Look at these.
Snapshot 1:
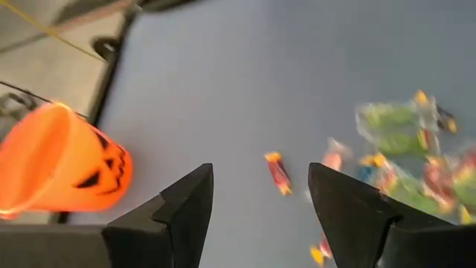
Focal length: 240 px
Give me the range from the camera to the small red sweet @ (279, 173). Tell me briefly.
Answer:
Approximately 28.6 centimeters.
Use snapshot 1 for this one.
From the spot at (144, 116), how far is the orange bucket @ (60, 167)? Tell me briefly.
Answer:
Straight line: 17.5 centimeters.
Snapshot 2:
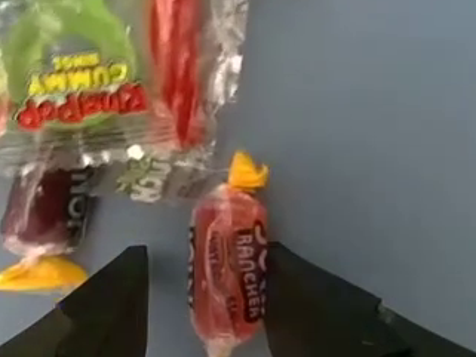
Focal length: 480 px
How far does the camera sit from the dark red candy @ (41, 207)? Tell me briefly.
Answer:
Close to 9.9 centimeters.
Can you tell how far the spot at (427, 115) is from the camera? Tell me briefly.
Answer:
About 11.6 centimeters.
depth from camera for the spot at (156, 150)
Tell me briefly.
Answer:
Around 10.0 centimeters.
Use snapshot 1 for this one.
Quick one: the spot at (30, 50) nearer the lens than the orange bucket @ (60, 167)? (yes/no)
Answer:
no
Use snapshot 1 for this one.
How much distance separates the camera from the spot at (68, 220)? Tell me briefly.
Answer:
That's 38.9 centimeters.
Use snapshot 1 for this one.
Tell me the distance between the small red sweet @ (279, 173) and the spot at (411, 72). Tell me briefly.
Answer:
It comes to 19.9 centimeters.
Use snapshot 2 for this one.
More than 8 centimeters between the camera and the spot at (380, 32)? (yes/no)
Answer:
yes
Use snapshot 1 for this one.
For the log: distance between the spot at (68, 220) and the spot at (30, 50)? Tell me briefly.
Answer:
Somewhere around 361.2 centimeters.
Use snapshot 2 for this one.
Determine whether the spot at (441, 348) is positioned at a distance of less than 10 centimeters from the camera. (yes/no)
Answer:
yes
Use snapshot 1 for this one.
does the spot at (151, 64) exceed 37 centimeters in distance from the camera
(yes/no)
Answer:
yes
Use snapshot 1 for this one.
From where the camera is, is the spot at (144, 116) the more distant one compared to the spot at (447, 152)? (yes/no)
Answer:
yes
